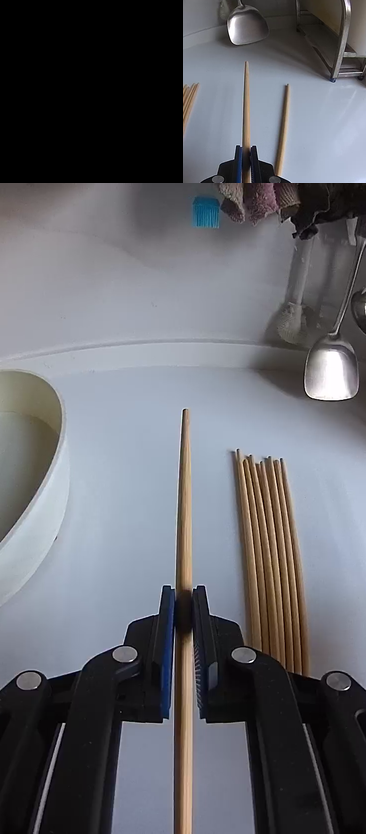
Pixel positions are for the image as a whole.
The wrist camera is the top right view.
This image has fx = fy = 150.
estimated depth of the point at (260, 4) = 353 mm.
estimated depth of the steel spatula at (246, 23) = 312 mm.
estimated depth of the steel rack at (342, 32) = 188 mm.
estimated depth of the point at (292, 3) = 365 mm.
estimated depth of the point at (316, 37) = 326 mm.
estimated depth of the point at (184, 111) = 217 mm.
